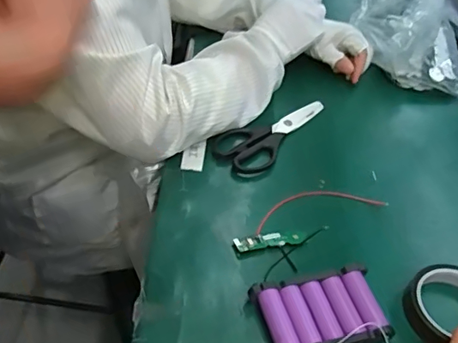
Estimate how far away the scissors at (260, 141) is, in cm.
63.7
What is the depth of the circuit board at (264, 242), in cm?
51.6
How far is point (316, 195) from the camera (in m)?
0.554
